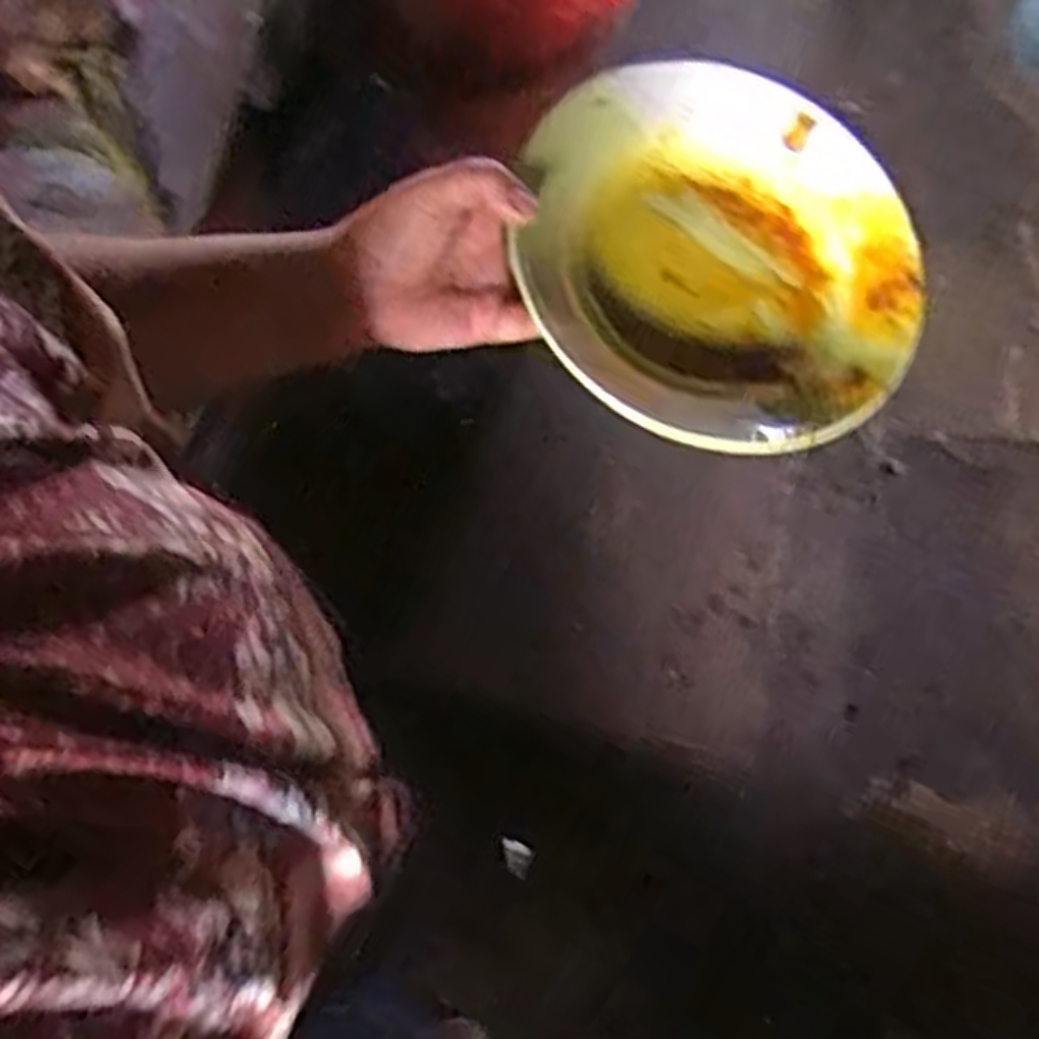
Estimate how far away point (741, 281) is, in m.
0.499
